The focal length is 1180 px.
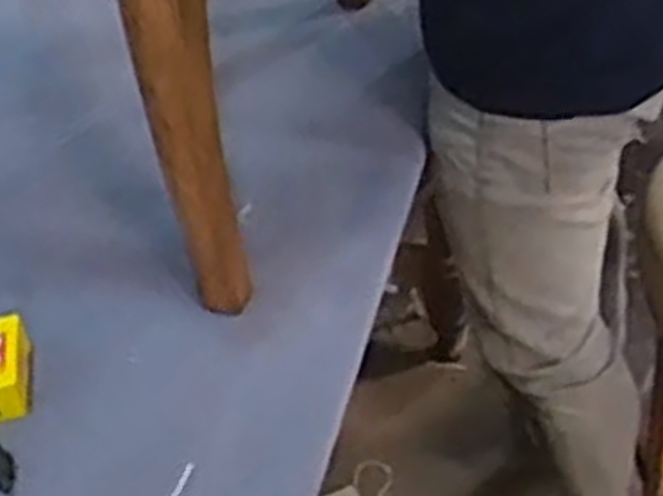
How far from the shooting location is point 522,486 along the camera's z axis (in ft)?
5.471

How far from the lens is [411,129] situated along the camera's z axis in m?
1.062

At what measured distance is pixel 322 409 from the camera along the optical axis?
82.1cm

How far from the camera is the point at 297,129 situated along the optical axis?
111.2 centimetres

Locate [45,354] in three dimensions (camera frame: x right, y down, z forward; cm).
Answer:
(-21.2, 7.9, 87.6)

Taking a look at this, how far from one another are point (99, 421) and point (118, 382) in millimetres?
36

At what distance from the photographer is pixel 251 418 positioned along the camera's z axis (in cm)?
82.2

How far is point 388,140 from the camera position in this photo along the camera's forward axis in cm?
106.6

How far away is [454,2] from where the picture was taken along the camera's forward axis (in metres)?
0.980

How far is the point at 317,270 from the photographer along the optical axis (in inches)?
36.67

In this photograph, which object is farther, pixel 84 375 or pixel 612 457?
pixel 612 457

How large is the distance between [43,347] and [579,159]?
1.522 feet

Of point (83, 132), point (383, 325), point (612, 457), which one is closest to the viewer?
point (83, 132)

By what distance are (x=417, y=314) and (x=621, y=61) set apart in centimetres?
96.7

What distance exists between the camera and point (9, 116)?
45.64 inches

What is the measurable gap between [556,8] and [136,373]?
1.403ft

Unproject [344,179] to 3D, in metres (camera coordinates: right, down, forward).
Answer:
(0.011, -0.060, 1.032)

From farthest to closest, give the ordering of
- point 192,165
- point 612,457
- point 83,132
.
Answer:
point 612,457, point 83,132, point 192,165

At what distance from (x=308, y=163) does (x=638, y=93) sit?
30.2 cm

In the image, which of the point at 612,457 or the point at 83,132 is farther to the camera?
the point at 612,457

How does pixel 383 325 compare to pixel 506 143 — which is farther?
pixel 383 325

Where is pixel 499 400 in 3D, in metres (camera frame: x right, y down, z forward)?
(0.226, 0.206, 1.596)

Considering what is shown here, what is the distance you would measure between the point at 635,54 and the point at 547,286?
0.789 feet
